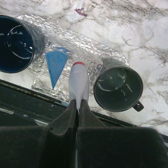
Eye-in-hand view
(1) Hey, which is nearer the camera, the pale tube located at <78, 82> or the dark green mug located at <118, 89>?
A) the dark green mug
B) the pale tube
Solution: B)
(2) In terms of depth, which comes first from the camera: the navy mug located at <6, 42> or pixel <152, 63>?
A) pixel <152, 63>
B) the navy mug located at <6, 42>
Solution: B)
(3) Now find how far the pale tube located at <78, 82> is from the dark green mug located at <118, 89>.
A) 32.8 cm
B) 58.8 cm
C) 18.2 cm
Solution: C)
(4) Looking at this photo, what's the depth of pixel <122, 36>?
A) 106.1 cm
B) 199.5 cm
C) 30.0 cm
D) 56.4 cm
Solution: C)
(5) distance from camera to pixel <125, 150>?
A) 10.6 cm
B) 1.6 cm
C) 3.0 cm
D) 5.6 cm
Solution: C)
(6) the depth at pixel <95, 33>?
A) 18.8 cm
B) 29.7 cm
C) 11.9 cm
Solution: B)
